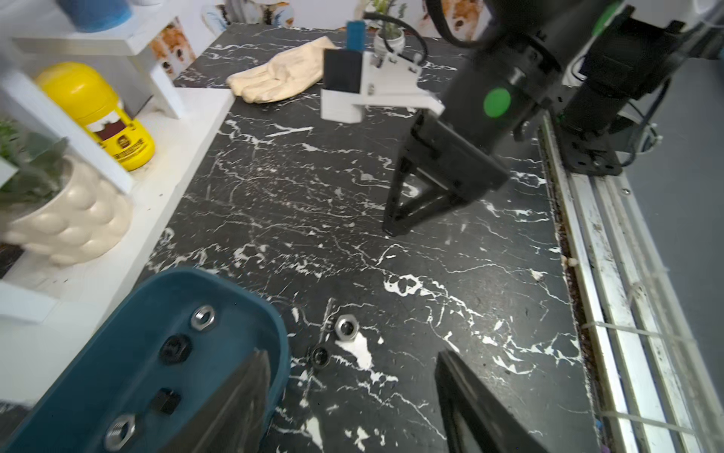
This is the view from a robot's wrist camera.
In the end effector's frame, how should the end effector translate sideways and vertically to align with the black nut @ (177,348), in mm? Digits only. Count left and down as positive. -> [183, 141]
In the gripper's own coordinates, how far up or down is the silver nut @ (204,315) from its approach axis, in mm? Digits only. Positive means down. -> 125
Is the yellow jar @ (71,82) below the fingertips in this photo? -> No
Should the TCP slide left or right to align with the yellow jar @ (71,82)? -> left
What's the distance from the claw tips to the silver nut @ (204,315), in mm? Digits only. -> 251
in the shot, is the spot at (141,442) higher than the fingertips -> No
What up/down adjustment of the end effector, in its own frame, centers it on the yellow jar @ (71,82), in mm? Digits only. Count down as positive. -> -88
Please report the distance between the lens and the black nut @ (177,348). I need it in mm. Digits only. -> 262
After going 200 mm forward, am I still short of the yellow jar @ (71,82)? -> Yes
